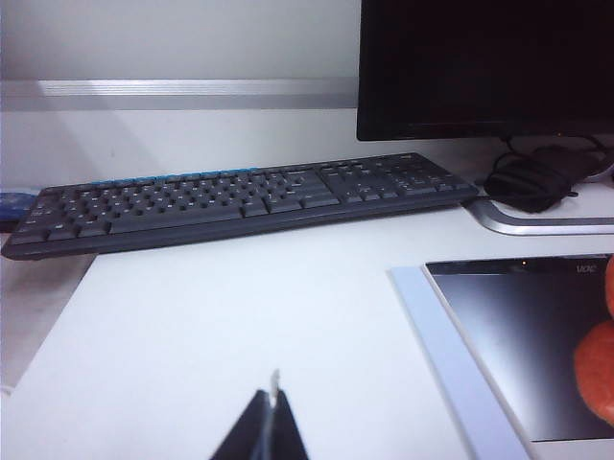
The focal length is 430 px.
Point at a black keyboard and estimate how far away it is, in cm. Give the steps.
Location: (241, 196)
Opposite edges: (18, 226), (464, 181)
Apparent size = sqrt((464 - 18)**2 + (226 - 181)**2) = 448 px
True size ~ 42.9 cm
Depth = focal length * true size / apparent size = 430 * 42.9 / 448 = 41.2 cm
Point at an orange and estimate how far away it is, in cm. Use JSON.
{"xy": [600, 368], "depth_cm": 25.8}
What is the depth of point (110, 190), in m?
0.45
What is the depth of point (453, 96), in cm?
40.1
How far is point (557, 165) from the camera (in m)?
0.48
